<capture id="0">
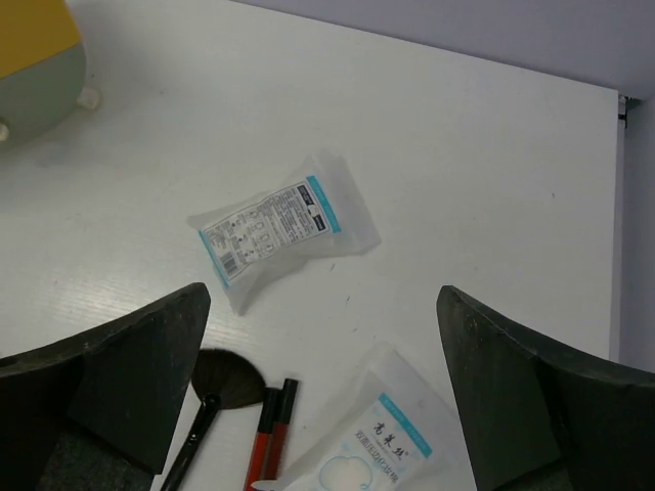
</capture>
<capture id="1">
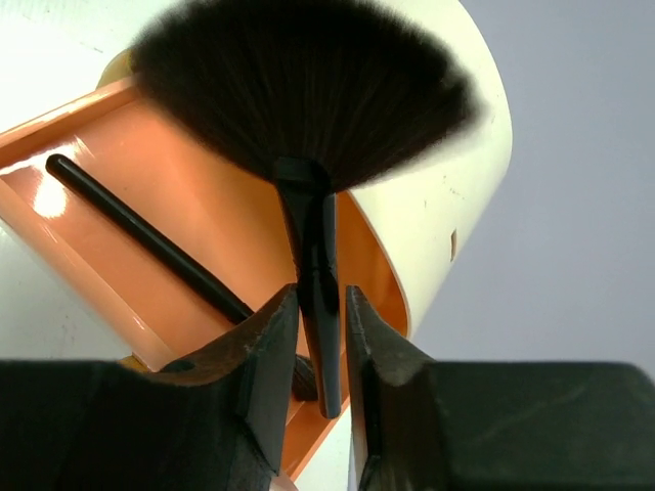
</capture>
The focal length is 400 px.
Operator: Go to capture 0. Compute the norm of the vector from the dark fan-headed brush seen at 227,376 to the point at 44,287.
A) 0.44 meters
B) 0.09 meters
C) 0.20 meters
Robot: C) 0.20 meters
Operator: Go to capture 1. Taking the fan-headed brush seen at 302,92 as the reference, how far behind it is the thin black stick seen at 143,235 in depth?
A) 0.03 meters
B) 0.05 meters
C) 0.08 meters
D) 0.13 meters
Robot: C) 0.08 meters
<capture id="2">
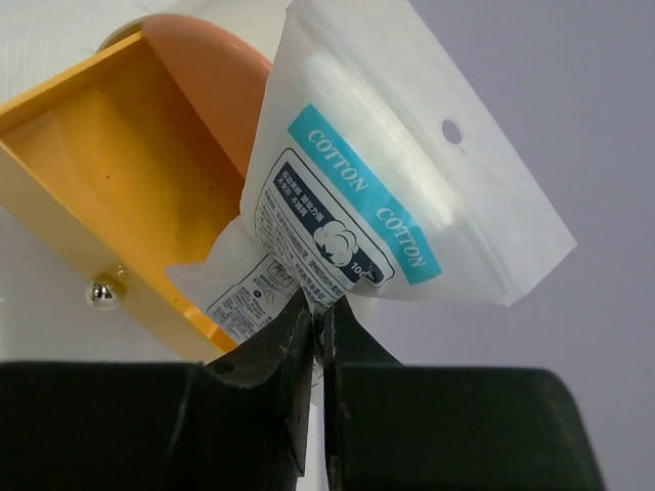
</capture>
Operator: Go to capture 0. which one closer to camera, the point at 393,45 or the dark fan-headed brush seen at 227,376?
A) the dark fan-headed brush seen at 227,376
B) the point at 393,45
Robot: A) the dark fan-headed brush seen at 227,376
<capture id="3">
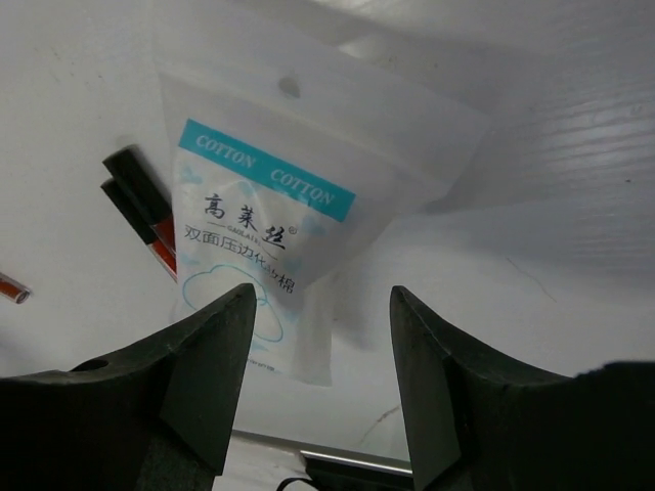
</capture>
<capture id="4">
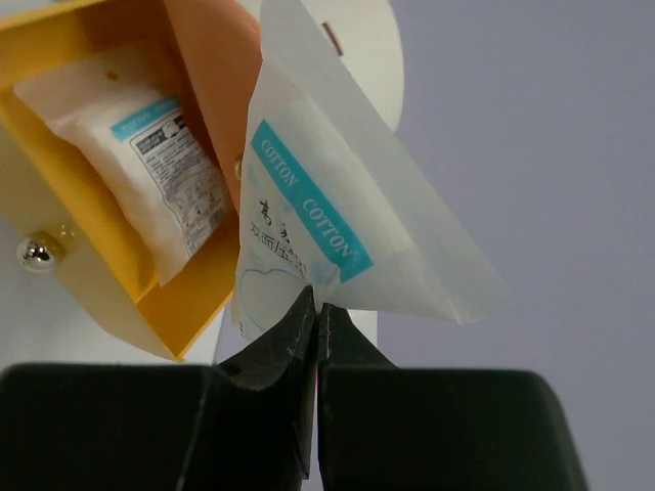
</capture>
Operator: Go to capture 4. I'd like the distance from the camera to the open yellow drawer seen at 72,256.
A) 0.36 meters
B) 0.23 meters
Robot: B) 0.23 meters
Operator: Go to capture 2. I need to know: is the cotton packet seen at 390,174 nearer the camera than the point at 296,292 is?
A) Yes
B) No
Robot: A) Yes
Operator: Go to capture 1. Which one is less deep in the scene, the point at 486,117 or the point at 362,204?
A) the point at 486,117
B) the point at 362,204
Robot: B) the point at 362,204
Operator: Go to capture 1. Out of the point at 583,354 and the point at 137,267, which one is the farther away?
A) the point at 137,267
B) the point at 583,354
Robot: B) the point at 583,354
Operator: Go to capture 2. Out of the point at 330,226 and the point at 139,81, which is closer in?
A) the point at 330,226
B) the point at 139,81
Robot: A) the point at 330,226
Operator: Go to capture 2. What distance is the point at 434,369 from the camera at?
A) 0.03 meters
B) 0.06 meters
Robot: A) 0.03 meters
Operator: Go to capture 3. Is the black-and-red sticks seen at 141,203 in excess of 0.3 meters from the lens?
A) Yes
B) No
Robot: B) No
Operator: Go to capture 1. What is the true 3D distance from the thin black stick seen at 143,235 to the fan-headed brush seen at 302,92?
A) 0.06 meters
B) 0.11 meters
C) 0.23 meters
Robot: B) 0.11 meters
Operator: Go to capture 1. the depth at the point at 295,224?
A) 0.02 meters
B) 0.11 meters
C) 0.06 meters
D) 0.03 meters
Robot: B) 0.11 meters
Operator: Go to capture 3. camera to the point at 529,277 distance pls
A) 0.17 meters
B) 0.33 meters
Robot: A) 0.17 meters
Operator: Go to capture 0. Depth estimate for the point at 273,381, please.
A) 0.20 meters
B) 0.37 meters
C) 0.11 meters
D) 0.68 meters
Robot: B) 0.37 meters
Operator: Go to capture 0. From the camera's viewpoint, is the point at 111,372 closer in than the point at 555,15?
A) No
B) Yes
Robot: B) Yes
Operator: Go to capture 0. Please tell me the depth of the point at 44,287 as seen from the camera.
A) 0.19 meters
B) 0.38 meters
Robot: B) 0.38 meters
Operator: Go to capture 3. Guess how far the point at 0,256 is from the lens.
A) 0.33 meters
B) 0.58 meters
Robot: A) 0.33 meters
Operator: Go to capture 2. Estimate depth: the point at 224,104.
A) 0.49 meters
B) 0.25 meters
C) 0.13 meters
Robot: B) 0.25 meters
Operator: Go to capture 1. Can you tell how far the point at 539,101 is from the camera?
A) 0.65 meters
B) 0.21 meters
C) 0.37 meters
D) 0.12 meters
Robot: C) 0.37 meters
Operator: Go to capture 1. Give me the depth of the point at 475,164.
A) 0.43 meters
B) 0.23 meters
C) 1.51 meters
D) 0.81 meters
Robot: B) 0.23 meters
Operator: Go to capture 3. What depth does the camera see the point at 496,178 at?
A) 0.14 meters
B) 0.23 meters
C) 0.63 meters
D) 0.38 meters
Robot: A) 0.14 meters
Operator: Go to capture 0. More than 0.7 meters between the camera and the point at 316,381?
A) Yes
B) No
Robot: B) No
